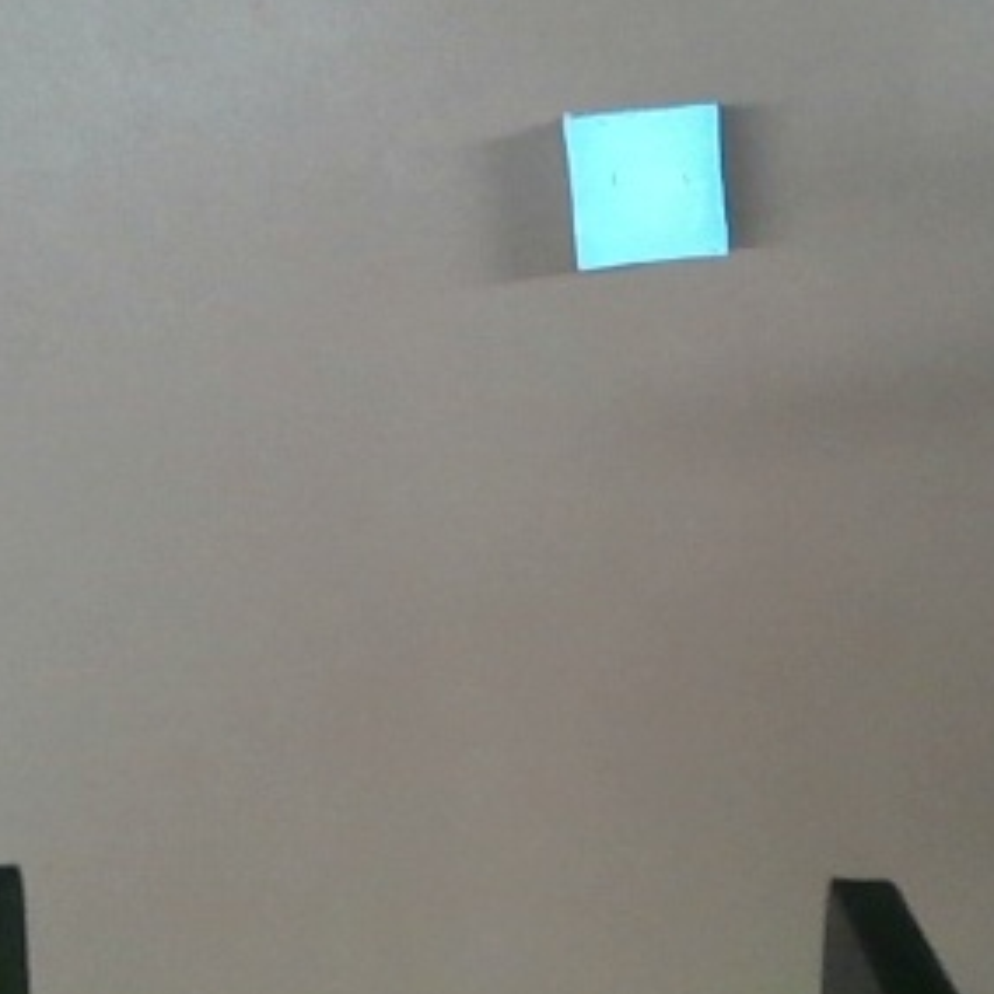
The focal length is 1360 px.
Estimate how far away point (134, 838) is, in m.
0.69
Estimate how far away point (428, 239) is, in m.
0.60
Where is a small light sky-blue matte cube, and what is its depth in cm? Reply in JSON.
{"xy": [645, 166], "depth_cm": 53.4}
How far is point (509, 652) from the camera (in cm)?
65.5
